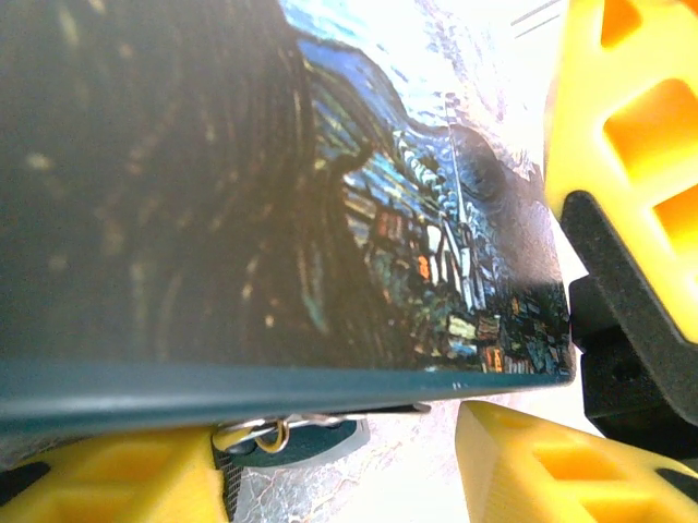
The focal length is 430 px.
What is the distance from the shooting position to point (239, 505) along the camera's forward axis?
10.6 cm

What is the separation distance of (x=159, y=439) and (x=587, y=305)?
108 millimetres

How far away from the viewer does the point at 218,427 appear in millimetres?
79

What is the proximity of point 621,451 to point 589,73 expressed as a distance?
5.8 centimetres

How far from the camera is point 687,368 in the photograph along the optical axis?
0.058 meters

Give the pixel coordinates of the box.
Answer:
(218,197)

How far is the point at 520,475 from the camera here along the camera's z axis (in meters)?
0.062

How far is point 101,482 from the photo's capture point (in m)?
0.061

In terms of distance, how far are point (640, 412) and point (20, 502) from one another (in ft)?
0.377

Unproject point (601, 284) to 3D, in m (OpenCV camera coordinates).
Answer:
(0.038, 0.003, 0.062)

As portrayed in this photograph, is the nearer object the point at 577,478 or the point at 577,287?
the point at 577,478

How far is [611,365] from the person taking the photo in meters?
0.104

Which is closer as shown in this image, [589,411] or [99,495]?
[99,495]

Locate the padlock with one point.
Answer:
[311, 445]

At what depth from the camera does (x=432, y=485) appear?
18.1cm

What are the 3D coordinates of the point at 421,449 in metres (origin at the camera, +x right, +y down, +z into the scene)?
(0.033, 0.079, 0.180)

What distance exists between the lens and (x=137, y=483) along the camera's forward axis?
0.198ft

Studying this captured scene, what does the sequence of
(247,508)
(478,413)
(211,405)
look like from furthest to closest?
(247,508)
(478,413)
(211,405)

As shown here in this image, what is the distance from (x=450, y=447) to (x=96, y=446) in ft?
0.554
